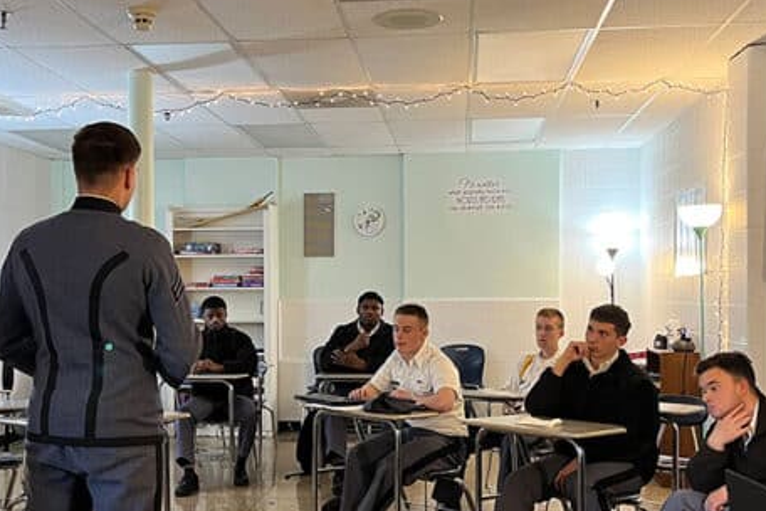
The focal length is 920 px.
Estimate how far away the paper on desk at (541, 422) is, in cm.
389.6
